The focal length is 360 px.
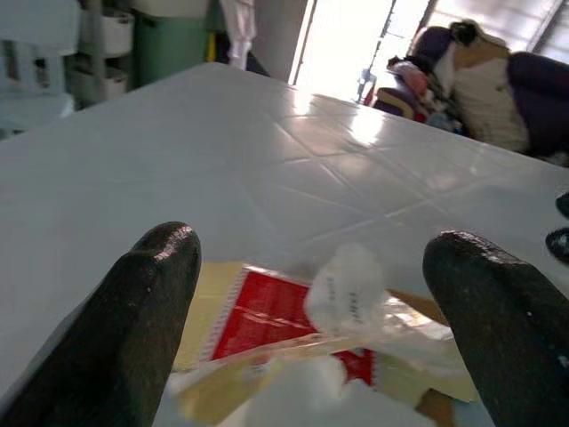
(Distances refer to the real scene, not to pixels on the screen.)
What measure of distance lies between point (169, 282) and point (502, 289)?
6.8cm

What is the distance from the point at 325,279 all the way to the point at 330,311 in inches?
1.10

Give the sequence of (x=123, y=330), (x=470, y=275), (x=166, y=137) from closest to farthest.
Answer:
(x=123, y=330) → (x=470, y=275) → (x=166, y=137)

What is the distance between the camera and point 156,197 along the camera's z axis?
0.28 metres

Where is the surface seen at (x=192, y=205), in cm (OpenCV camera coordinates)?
(-7.2, -0.5, 27.9)

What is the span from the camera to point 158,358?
0.07m

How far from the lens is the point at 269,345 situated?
17.7 centimetres

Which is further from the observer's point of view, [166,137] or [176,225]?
[166,137]

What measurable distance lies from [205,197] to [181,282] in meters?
0.22

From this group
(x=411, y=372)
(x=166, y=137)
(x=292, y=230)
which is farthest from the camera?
(x=166, y=137)

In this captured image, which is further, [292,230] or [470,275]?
[292,230]

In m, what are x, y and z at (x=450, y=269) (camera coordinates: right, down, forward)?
(0.041, 0.015, 0.092)

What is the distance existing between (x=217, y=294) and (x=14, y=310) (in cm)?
9.5

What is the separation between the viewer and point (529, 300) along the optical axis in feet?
0.22

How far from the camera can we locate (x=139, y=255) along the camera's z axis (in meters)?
0.08

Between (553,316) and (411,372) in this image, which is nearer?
(553,316)

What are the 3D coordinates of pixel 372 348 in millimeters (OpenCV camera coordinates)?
(46, 73, 194)

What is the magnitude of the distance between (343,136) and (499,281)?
1.485 feet

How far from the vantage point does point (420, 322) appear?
0.22m

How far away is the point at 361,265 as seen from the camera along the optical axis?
0.863 feet

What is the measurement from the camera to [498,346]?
7.2cm

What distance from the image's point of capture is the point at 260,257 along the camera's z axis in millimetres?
245

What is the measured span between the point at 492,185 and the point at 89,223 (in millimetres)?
480
